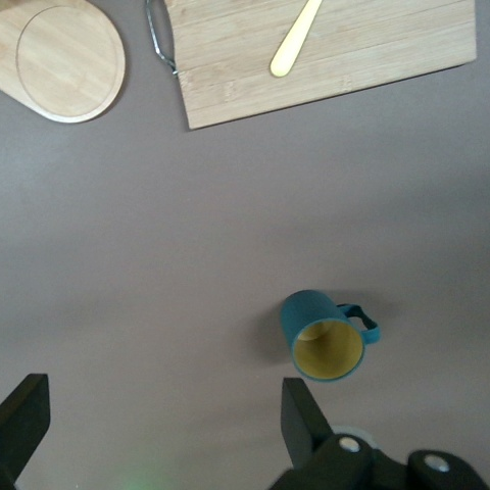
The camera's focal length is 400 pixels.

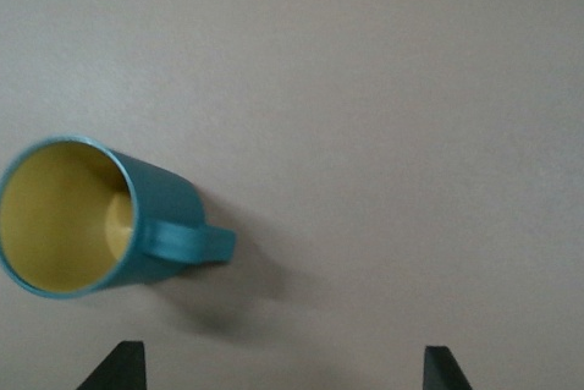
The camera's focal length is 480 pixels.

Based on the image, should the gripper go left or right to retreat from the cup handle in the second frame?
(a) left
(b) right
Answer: b
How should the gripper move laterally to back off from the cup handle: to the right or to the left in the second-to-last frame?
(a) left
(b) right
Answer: a
